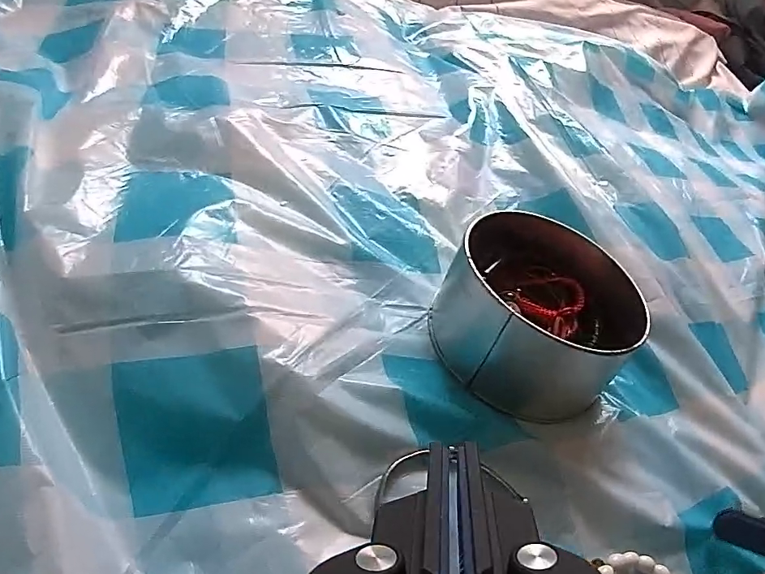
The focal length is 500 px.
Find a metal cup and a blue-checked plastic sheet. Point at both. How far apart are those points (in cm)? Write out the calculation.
Metal cup: at (539, 377), depth ≈ 20.9 cm
Blue-checked plastic sheet: at (129, 222), depth ≈ 18.3 cm
Difference in the image plane ≈ 18.9 cm
Depth difference = 20.9 - 18.3 = 2.6 cm
Total distance = √(difference in the image plane² + depth difference²) = √(18.9² + 2.6²) = 19.1 cm
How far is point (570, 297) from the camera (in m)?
0.265
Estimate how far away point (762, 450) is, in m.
0.257
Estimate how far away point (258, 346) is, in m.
0.183
